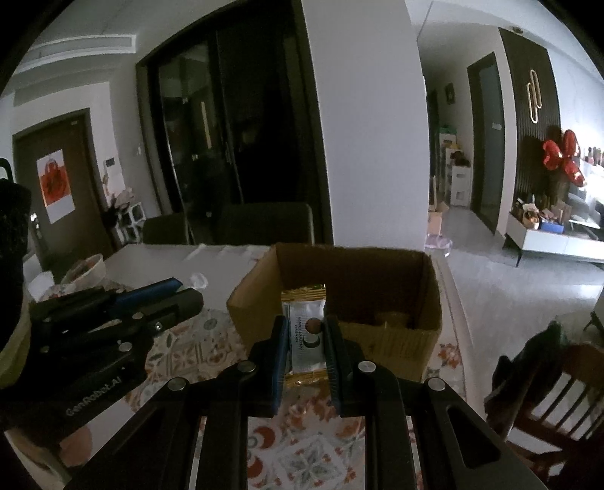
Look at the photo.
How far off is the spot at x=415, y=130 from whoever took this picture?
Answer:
39.8 in
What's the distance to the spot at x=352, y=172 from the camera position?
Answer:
49.0 in
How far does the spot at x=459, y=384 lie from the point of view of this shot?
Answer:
9.8 in
